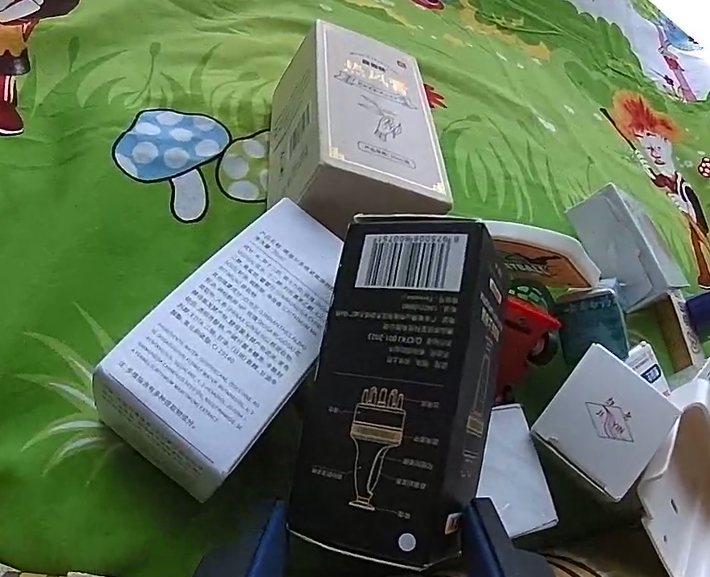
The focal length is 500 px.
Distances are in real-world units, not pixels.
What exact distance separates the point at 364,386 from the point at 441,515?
0.114 ft

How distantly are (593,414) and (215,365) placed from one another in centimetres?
12.0

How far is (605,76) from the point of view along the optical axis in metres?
0.48

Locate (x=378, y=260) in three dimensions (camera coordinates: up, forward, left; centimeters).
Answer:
(0.7, 12.8, -0.6)

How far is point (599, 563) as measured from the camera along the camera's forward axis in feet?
0.48

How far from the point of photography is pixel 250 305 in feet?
0.43

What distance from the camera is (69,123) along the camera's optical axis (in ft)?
0.57

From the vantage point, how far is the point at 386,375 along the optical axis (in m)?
0.11

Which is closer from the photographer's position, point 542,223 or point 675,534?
point 675,534

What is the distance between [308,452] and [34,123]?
0.17 meters

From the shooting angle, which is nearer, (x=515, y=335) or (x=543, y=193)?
(x=515, y=335)

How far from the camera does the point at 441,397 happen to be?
0.350 ft

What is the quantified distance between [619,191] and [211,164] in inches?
8.10

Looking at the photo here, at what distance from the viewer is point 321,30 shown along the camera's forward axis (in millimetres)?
190

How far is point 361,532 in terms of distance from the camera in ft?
0.33

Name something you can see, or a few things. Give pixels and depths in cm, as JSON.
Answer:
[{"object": "black box", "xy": [397, 387], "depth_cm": 11.1}]

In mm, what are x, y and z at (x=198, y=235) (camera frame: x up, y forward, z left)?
(21, 176, 57)

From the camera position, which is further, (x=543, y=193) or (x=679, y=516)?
(x=543, y=193)
